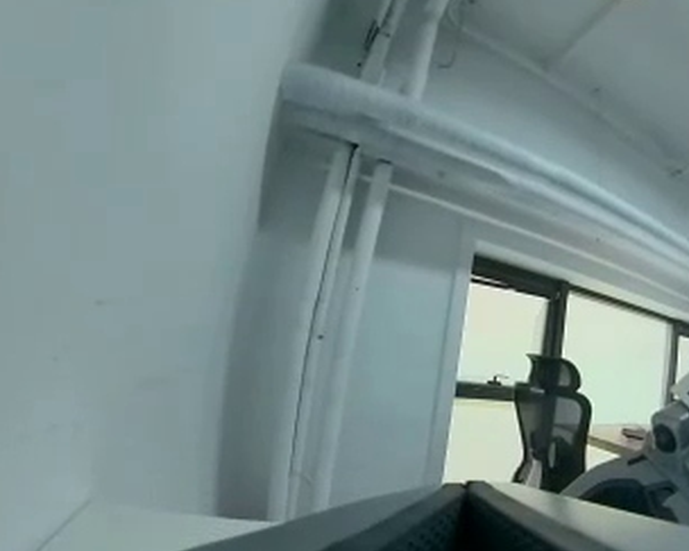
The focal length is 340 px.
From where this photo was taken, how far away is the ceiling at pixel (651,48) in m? Around 1.45 metres.
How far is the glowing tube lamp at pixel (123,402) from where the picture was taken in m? I can't tell, because I don't see any glowing tube lamp.
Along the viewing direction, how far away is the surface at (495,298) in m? Maybe 2.08 metres.
